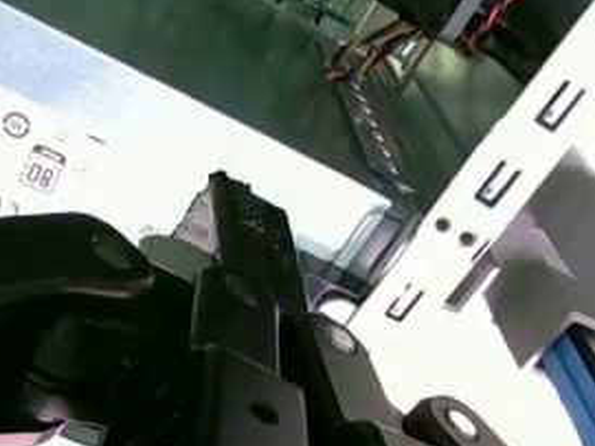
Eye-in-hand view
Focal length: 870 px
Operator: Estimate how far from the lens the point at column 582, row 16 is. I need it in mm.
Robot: Its depth is about 194 millimeters.
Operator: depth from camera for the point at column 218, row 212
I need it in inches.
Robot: The camera is 6 inches from the point at column 218, row 212.
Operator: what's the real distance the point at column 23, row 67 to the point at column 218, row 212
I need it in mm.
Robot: About 82 millimeters, straight-line.
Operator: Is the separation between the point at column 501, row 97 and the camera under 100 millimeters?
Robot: No
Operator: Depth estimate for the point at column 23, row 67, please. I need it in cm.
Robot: Depth: 20 centimeters.
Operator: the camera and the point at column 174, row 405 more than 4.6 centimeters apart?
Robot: Yes
